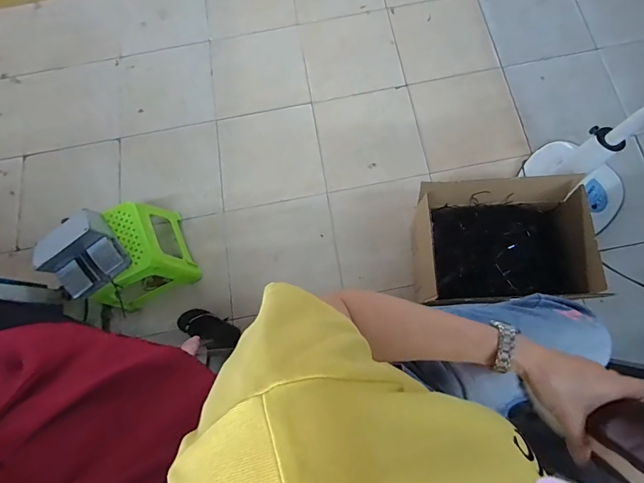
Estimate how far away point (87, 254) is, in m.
1.050
